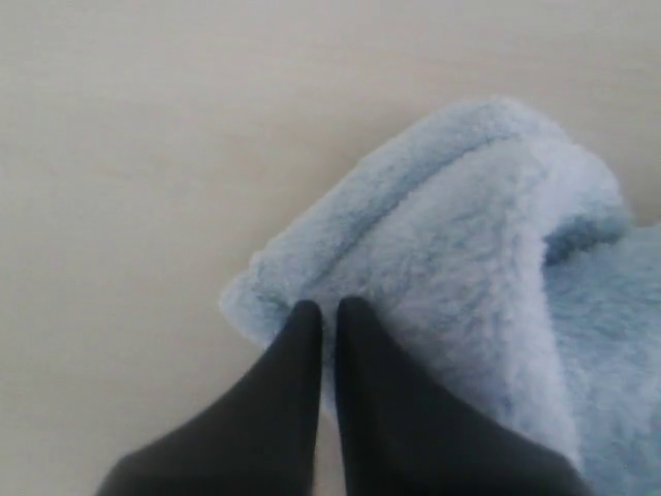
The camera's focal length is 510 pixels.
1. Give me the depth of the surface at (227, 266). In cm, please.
15.1 cm
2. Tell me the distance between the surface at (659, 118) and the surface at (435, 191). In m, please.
0.081 m
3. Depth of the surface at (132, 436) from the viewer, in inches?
6.1 in
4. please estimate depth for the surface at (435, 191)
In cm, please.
11.1 cm
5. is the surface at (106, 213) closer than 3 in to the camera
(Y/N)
N
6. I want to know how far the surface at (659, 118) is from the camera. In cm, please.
14.4 cm
